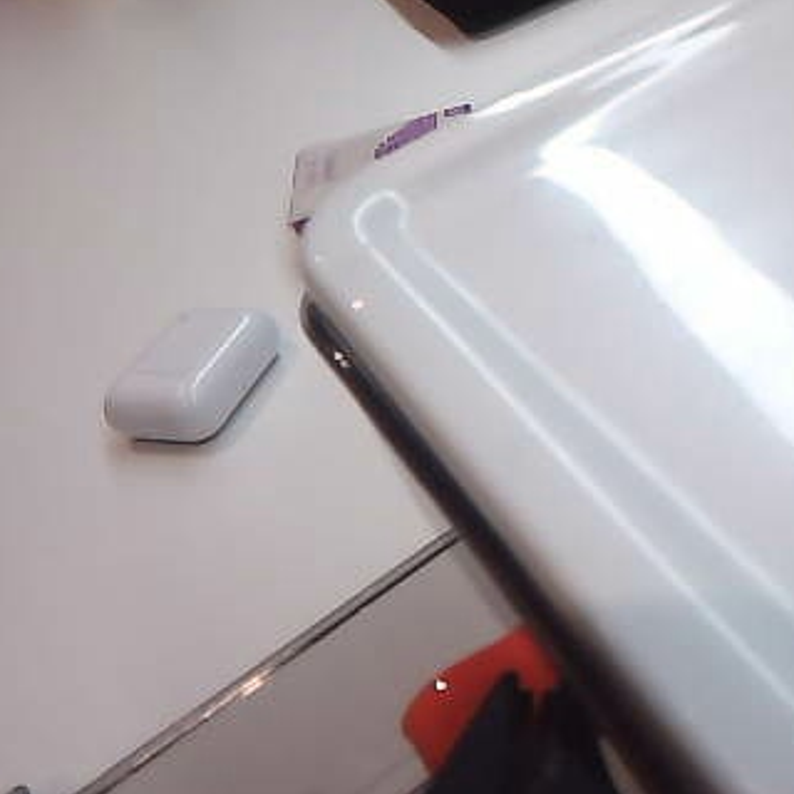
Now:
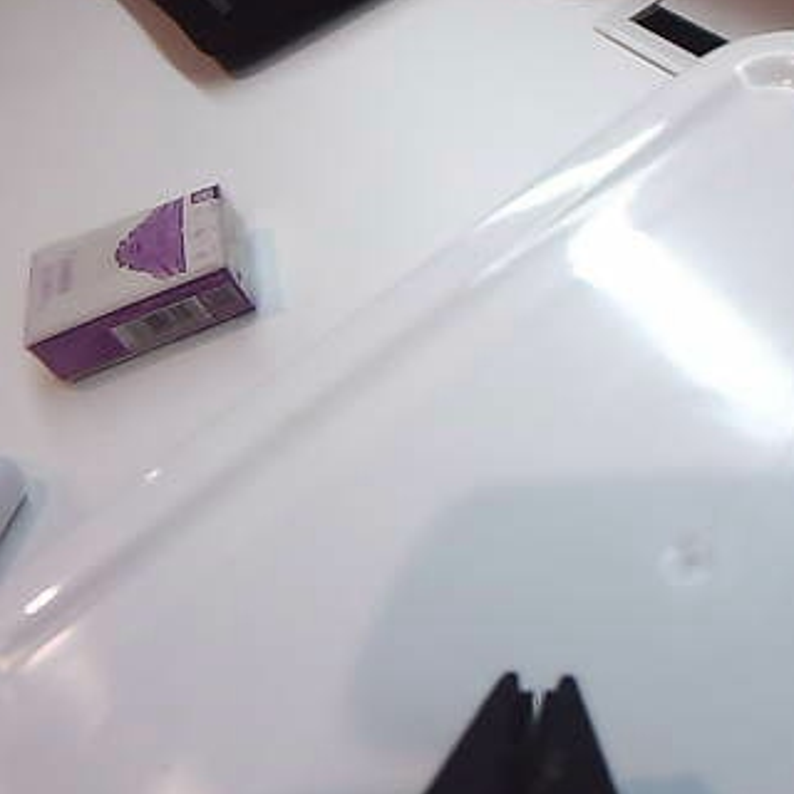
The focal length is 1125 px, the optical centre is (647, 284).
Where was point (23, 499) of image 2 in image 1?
[276, 357]
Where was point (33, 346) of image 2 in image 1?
[296, 223]
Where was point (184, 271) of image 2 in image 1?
hidden
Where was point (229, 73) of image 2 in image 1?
[468, 36]
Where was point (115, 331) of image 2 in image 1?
hidden
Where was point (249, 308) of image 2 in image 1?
hidden
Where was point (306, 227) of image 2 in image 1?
hidden
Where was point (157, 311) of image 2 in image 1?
hidden
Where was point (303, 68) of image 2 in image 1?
[538, 31]
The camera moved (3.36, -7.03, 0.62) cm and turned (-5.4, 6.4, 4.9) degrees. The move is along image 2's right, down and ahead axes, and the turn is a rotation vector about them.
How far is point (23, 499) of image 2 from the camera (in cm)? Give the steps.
Same point in image 1: (276, 357)
Lens distortion: small
Corrected for the turn = (276, 357) rotated by (5.4, -6.4, -4.9) degrees = (136, 290)
Shift in y = 290 − 499 = -209 px
Pixels from centre = 290 − 284 = 6 px
Depth = (focal length × move down − pixels from centre × move ahead) ÷ shift = (1125 × (-7.03) − 6 × 0.62) ÷ (-209) = (-7908.75 − 3.72) ÷ (-209) = -7912.47 ÷ (-209) = 37.9 cm
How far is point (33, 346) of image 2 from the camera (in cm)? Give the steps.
Same point in image 1: (296, 223)
Lens distortion: small
Corrected for the turn = (296, 223) rotated by (5.4, -6.4, -4.9) degrees = (140, 148)
Shift in y = 148 − 346 = -198 px
Pixels from centre = 148 − 284 = -136 px
Depth = (focal length × move down − pixels from centre × move ahead) ÷ shift = (1125 × (-7.03) − (-136) × 0.62) ÷ (-198) = (-7908.75 − (-84.32)) ÷ (-198) = -7824.43 ÷ (-198) = 39.5 cm
